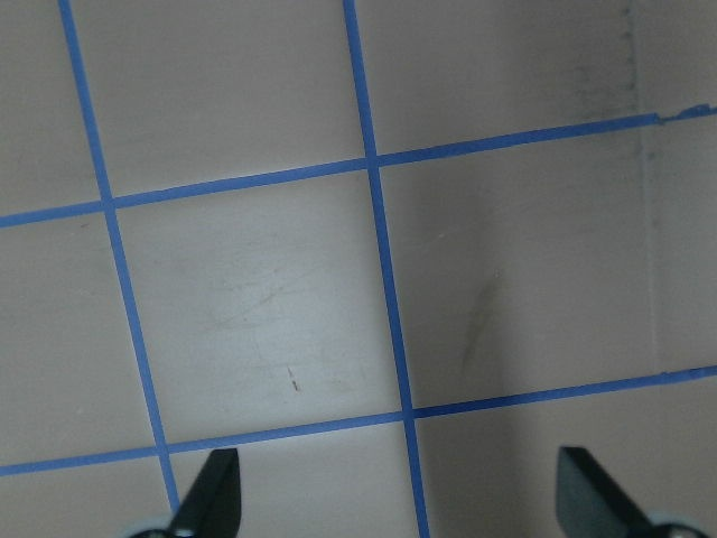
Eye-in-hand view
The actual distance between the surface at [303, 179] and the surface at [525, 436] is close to 32.5 centimeters.
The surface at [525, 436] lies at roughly 50.3 centimeters from the camera.
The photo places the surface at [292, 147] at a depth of 46.1 centimeters.
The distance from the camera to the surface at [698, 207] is 46.5 centimeters.
